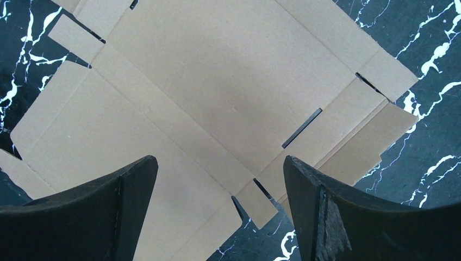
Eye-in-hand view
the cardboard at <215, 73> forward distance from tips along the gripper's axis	4.0 in.
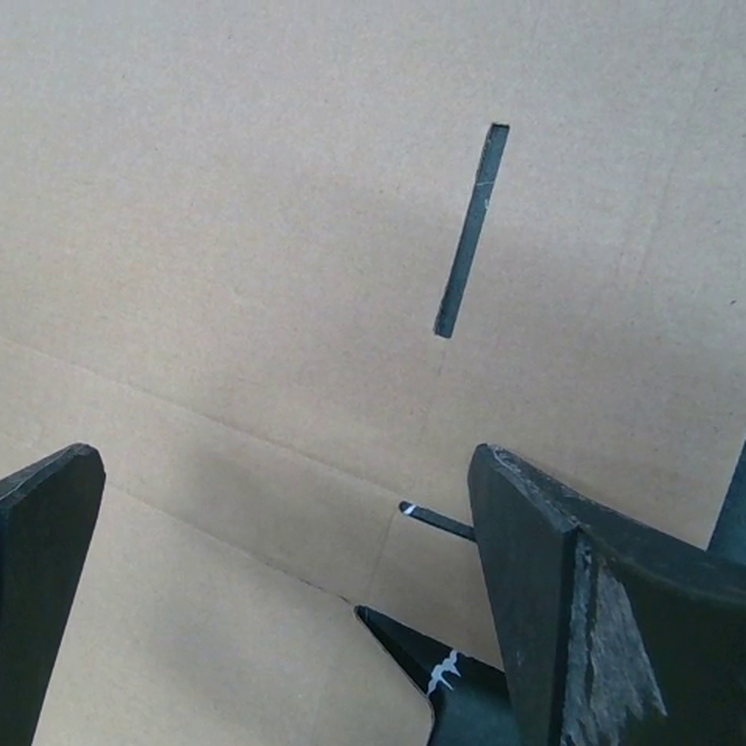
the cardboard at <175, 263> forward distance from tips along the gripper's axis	2.7 in.
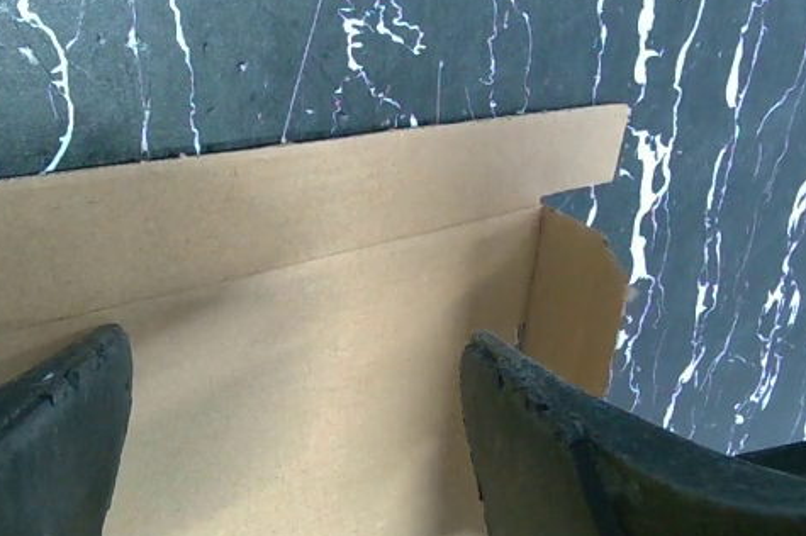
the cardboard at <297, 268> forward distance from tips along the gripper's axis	1.1 in.
